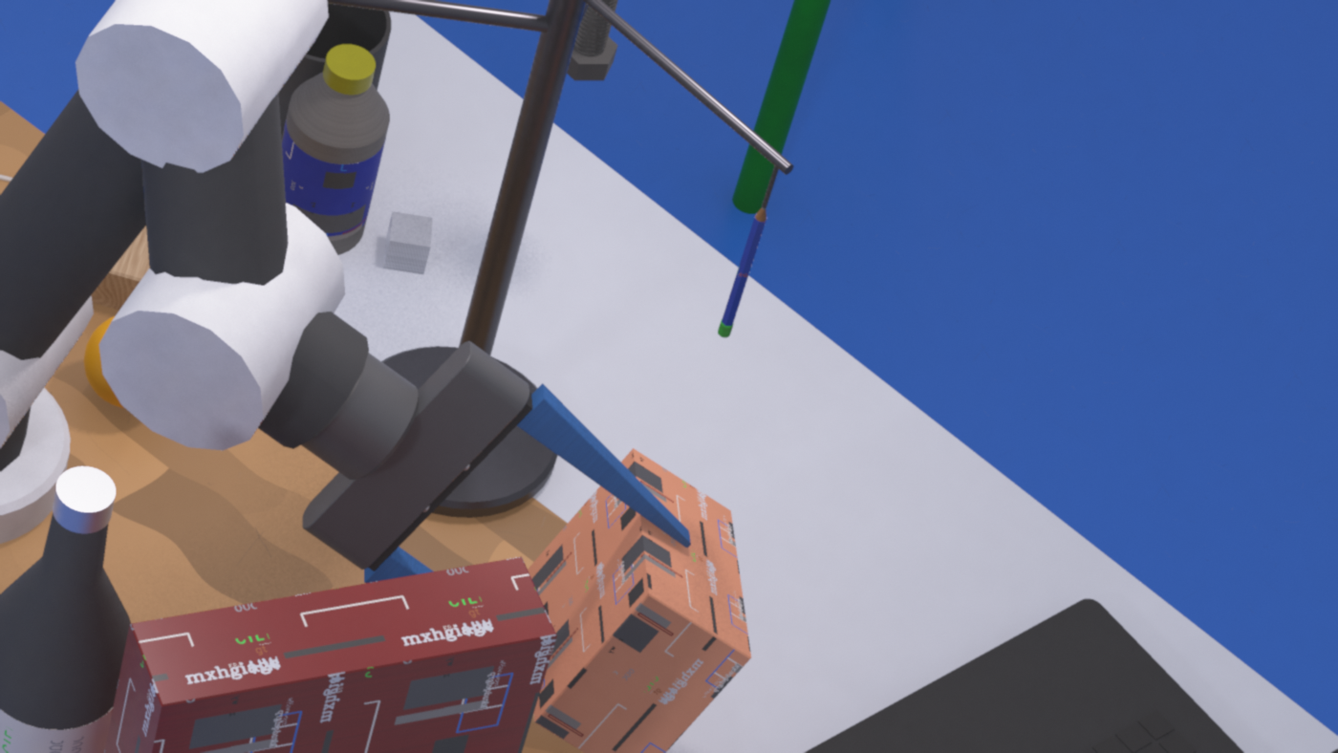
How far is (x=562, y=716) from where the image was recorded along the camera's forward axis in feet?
8.656

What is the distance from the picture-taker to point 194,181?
252.5cm

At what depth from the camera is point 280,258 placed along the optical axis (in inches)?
101.01

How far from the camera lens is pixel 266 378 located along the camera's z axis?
2.544m

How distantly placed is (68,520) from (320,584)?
40.0 centimetres

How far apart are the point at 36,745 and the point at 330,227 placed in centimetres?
53.8

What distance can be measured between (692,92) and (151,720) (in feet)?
1.523

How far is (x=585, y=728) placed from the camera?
264.3 centimetres

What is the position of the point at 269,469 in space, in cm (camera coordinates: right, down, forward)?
(-23.6, 5.5, 289.2)

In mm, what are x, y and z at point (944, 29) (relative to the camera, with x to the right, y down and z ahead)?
(238, -300, 4212)

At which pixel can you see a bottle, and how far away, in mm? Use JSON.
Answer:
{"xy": [335, 145], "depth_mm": 2942}

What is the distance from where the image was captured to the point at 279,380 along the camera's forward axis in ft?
8.408

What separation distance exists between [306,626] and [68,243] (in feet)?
0.992

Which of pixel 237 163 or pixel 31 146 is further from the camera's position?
pixel 31 146

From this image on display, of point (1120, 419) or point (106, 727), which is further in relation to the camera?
point (1120, 419)

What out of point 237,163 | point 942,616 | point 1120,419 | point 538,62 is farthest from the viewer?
point 1120,419

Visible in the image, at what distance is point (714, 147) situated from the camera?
4.057 metres

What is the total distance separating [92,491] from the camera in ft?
8.072

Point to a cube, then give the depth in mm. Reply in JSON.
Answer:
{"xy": [408, 243], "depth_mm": 3002}
